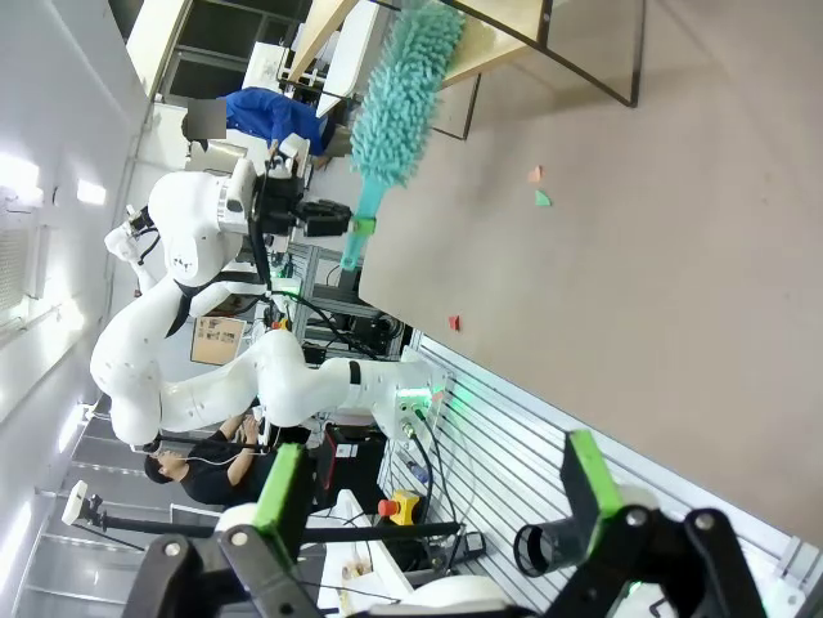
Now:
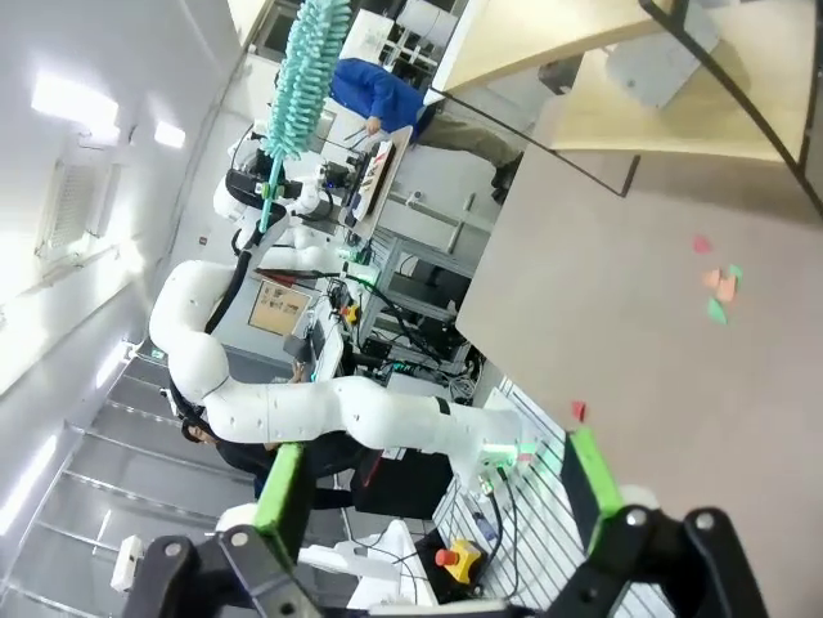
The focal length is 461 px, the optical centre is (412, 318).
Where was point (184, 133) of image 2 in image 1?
[105, 189]
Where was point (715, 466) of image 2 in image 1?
[565, 323]
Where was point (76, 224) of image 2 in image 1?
[14, 288]
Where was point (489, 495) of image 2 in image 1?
[412, 437]
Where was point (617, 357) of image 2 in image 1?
[476, 267]
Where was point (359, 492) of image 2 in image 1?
[320, 493]
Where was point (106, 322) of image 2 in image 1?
[58, 385]
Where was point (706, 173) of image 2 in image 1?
[521, 96]
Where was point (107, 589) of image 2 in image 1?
out of view
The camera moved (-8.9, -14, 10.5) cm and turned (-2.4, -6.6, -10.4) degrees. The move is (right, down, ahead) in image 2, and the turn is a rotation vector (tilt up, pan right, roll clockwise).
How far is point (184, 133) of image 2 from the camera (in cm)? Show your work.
Match in image 1: (105, 189)
Lens distortion: too large to triangulate
Estimated depth ~ 430.4 cm
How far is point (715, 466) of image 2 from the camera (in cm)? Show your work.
Match in image 1: (565, 323)
Lens distortion: too large to triangulate
Estimated depth ~ 41.2 cm
